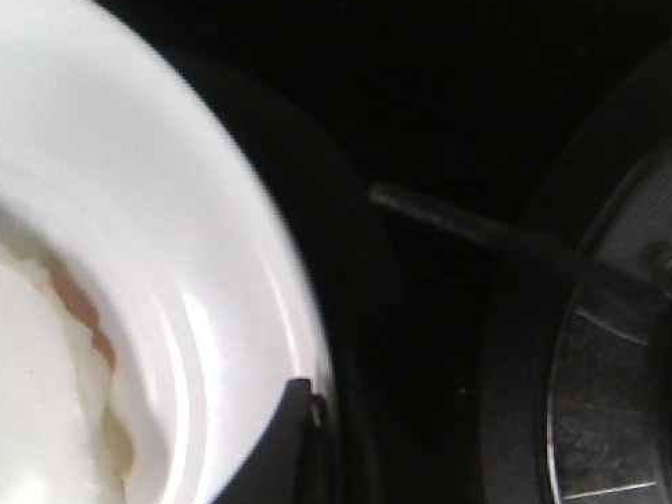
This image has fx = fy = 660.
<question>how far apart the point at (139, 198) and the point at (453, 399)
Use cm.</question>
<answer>8.0 centimetres</answer>
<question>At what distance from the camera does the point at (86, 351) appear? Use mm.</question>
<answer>145 millimetres</answer>
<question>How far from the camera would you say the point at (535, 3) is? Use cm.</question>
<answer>13.9 centimetres</answer>
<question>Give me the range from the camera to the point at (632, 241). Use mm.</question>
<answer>124 millimetres</answer>
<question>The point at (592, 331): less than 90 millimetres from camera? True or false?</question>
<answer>false</answer>
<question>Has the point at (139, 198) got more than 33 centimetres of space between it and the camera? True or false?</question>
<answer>false</answer>
